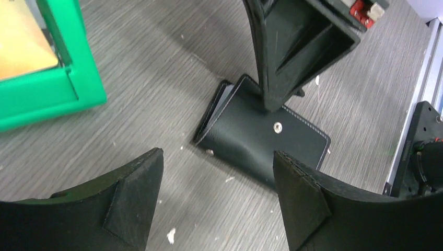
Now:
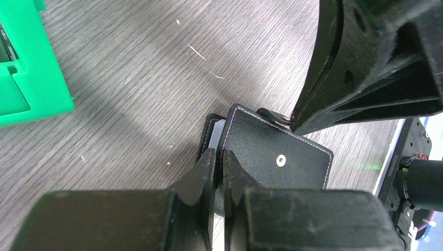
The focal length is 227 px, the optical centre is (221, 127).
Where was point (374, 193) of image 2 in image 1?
[388, 178]
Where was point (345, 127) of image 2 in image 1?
[347, 115]
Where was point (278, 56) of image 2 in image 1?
hidden
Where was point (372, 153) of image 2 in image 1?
[381, 139]
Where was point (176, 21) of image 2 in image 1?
[181, 36]
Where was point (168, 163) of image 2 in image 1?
[181, 148]
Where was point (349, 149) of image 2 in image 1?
[355, 135]
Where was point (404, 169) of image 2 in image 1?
[418, 152]
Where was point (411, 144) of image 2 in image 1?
[424, 129]
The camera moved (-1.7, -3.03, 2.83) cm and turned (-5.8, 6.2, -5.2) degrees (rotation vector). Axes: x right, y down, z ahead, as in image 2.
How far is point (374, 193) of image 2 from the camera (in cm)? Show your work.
In image 1: (388, 178)
Lens distortion: small
With the camera's turn undone = (388, 178) rotated by (5.8, -6.2, 5.2) degrees = (346, 164)
Shift in y = 164 - 193 = -29 px
Pixels from centre = 164 - 127 = 37 px
Depth = (focal length * move down - pixels from centre * move ahead) / shift = (227 * (-3.03) - 37 * 2.83) / (-29) = (-687.81 - 104.71) / (-29) = -792.52 / (-29) = 27.3 cm
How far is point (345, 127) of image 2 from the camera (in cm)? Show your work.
In image 1: (347, 115)
Lens distortion: small
With the camera's turn undone = (347, 115) rotated by (5.8, -6.2, 5.2) degrees = (319, 103)
Shift in x = 319 - 345 = -26 px
Pixels from centre = 319 - 221 = 98 px
Depth = (focal length * move right - pixels from centre * move ahead) / shift = (227 * (-1.7) - 98 * 2.83) / (-26) = (-385.9 - 277.34) / (-26) = -663.24 / (-26) = 25.5 cm
